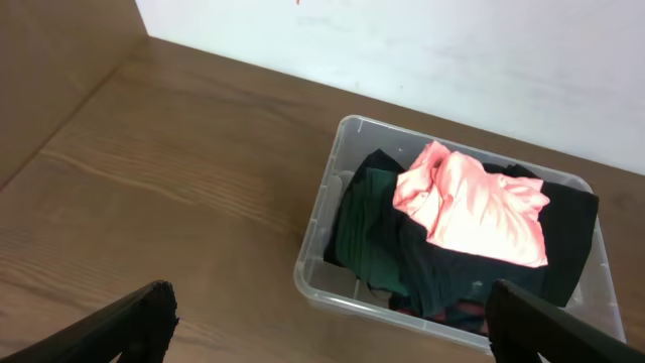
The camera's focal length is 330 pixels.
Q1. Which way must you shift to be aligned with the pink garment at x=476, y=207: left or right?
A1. The answer is right.

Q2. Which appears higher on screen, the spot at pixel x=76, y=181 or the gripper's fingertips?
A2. In the frame, the spot at pixel x=76, y=181 appears higher than the gripper's fingertips.

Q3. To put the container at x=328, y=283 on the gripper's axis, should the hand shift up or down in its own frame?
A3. It's down in the gripper's frame.

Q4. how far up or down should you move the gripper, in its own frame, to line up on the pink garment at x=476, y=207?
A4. You'd move 123 mm down.

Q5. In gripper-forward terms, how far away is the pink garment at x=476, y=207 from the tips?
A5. About 261 mm, forward only.

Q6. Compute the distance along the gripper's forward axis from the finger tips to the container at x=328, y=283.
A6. 307 mm in the pointing direction.

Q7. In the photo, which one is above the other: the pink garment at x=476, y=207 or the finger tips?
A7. In the photo, the pink garment at x=476, y=207 is above the finger tips.

